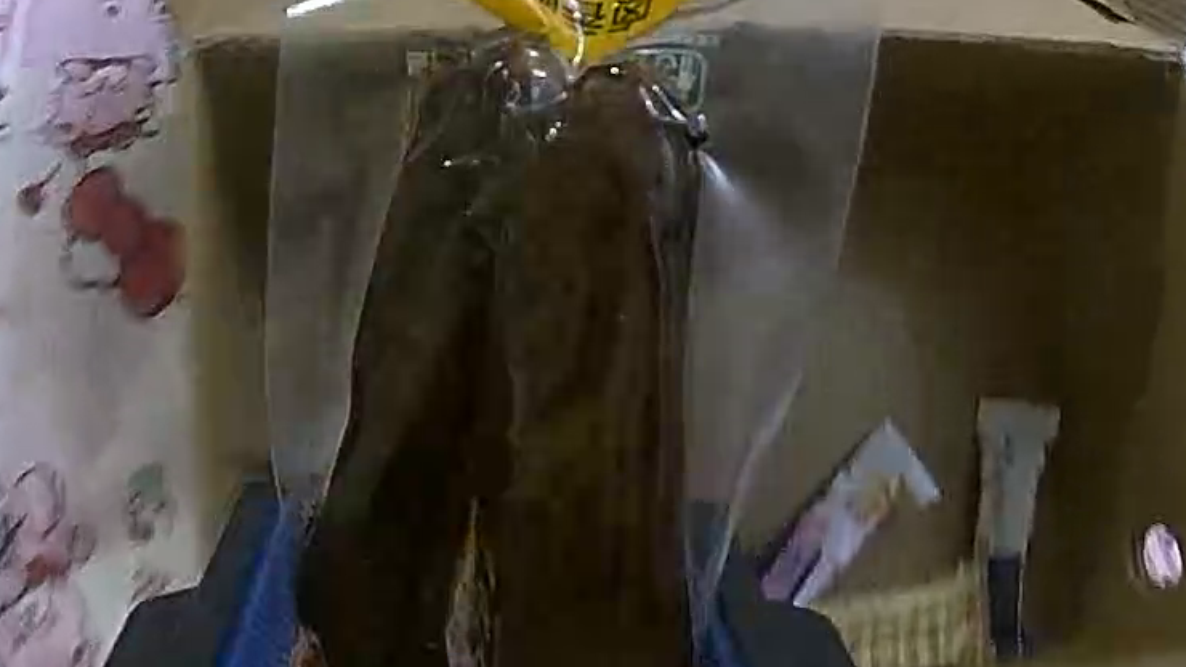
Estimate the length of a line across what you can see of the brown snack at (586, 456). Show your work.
Real size ≈ 1.8 cm
Endpoints: (509, 455), (682, 458)
Apparent size = √((682 − 509)² + (458 − 455)²) = 173 px
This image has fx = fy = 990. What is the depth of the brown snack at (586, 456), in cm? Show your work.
Depth = focal length × real size / apparent size = 990 × 1.8 / 173 = 10.3 cm
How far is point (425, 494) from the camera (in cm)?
10.1
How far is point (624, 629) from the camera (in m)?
0.097
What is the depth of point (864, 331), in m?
0.311
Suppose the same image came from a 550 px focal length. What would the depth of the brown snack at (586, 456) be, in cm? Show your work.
Depth = focal length × real size / apparent size = 550 × 1.8 / 173 = 5.7 cm
